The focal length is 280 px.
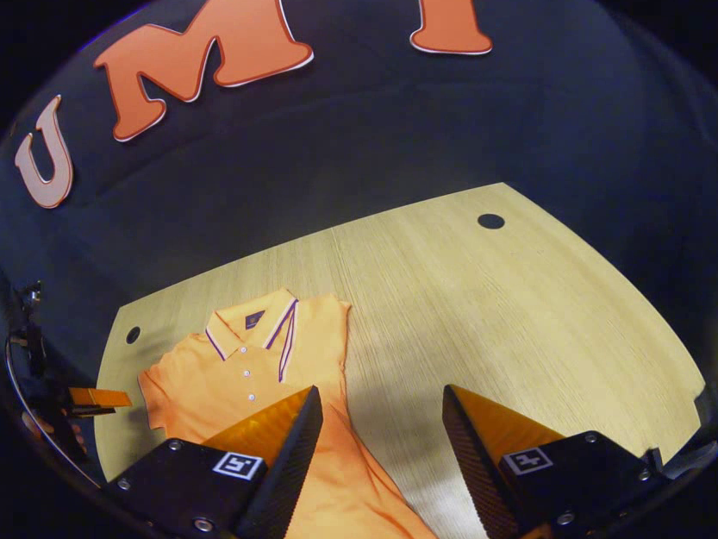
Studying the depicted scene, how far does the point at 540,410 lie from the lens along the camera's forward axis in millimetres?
218

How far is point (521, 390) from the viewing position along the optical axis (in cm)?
24.5

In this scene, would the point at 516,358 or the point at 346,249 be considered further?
the point at 346,249

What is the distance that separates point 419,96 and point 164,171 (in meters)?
0.459

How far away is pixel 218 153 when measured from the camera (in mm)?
380

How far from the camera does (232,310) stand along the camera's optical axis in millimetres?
443

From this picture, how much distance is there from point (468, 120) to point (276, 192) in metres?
0.390

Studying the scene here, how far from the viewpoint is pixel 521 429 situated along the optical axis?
0.270 ft

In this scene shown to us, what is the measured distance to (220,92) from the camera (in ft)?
0.966

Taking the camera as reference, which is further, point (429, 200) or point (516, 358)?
point (429, 200)

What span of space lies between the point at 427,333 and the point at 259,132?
0.426 metres

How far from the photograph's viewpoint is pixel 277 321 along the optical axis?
1.307ft

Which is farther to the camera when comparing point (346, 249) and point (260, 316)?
point (346, 249)

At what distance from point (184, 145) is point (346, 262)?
37.5cm

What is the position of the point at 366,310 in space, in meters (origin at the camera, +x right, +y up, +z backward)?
(0.011, -0.067, -0.392)

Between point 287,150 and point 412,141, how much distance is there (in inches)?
8.71

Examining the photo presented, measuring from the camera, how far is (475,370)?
283 millimetres

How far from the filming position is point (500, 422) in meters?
0.092

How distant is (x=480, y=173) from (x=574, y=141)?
0.972 ft

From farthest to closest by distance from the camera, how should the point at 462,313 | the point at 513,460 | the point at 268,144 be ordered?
the point at 268,144 → the point at 462,313 → the point at 513,460

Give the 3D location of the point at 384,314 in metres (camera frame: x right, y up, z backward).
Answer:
(0.036, -0.071, -0.379)

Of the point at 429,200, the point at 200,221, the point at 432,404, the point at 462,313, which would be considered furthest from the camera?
the point at 429,200

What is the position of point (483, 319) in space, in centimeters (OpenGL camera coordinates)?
(16.3, -7.4, -33.3)
